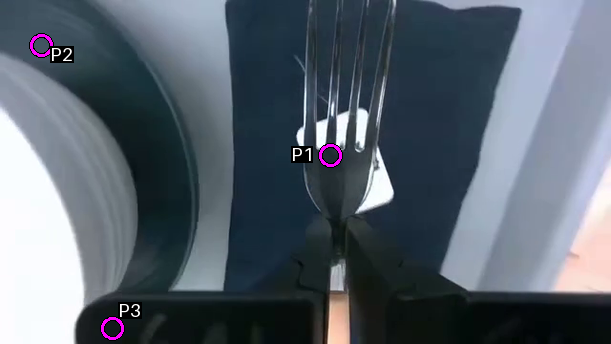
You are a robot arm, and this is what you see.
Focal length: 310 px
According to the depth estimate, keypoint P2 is 6.2 in from the camera.
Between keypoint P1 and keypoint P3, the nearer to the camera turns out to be keypoint P3.
